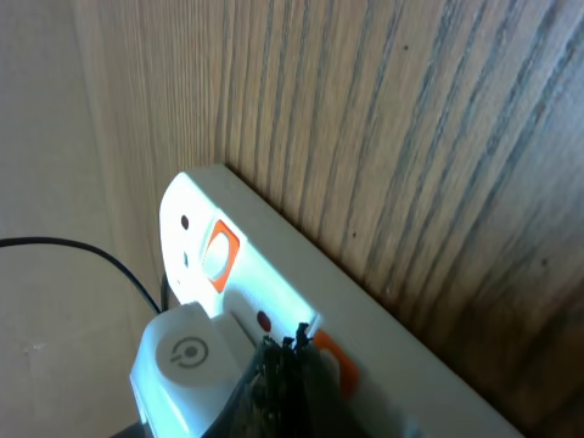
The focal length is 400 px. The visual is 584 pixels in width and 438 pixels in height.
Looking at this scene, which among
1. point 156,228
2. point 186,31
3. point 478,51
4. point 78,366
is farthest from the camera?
point 78,366

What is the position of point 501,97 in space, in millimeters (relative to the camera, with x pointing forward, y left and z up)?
(71, -38, 22)

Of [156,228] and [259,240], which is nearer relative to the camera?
[259,240]

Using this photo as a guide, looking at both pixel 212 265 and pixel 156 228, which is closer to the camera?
pixel 212 265

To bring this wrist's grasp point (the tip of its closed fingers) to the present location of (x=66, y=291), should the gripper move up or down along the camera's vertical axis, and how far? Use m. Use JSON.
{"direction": "down", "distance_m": 0.054}

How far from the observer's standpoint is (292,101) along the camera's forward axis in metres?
0.121

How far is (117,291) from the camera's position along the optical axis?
0.523m

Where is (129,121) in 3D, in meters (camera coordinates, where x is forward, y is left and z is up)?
(0.279, 0.115, 0.069)

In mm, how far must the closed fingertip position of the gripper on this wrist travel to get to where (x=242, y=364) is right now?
20

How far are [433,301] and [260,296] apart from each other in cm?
5.0

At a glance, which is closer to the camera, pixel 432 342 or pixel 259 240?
pixel 432 342

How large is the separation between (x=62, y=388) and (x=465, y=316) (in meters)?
0.647

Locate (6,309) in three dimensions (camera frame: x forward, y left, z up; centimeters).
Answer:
(45.1, 32.5, -10.3)

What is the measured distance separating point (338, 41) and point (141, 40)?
16.4cm

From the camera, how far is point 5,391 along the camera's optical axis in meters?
0.516

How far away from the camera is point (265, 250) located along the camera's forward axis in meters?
0.123

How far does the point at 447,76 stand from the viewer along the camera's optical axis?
0.078m

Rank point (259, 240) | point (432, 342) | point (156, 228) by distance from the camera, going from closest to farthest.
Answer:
1. point (432, 342)
2. point (259, 240)
3. point (156, 228)

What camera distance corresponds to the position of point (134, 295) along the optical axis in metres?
0.453

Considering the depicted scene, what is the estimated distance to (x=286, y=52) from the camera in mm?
118

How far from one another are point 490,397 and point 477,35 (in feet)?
0.251

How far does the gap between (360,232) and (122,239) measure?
1.190 ft

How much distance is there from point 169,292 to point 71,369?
362 mm

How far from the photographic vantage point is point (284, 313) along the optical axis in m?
0.112

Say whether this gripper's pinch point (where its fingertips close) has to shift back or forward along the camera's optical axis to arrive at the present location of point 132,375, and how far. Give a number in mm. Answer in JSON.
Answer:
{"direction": "forward", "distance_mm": 21}

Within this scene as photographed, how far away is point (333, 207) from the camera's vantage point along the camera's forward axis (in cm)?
11.7

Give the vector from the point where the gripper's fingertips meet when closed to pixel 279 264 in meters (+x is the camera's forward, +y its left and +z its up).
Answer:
(0.024, 0.005, 0.021)
